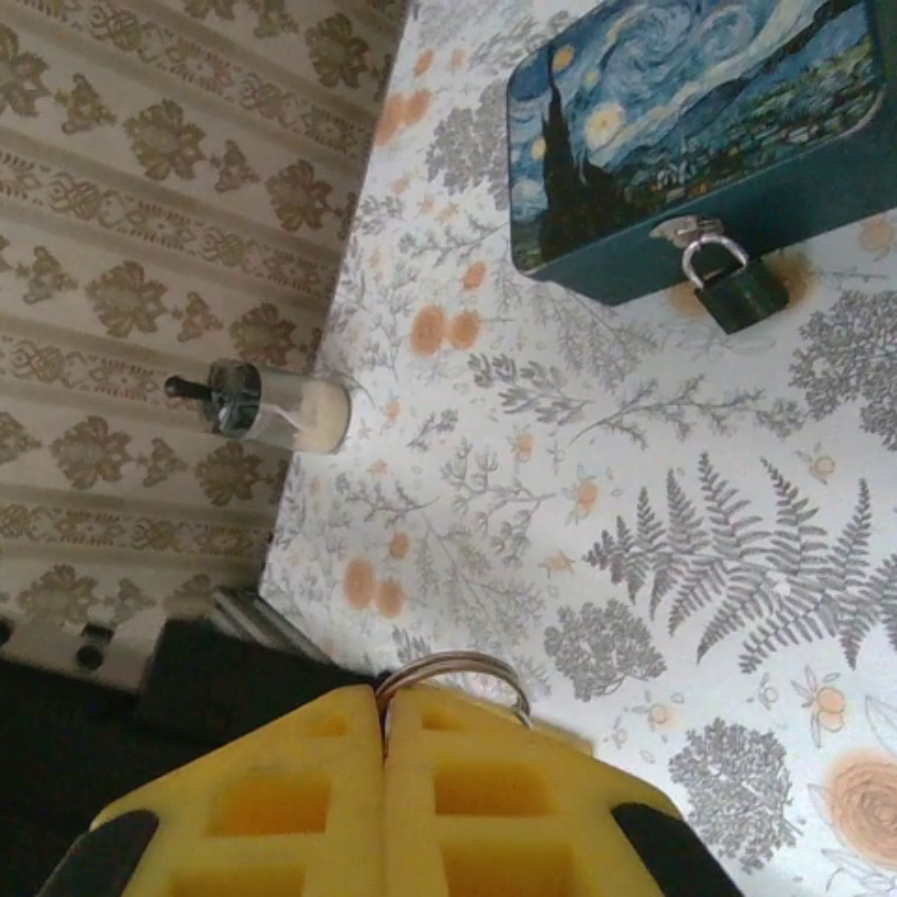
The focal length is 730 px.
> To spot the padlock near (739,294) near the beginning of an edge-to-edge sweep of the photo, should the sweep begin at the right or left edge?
Right
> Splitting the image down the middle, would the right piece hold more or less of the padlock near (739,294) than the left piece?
More
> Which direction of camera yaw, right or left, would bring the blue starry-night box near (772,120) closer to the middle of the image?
Right
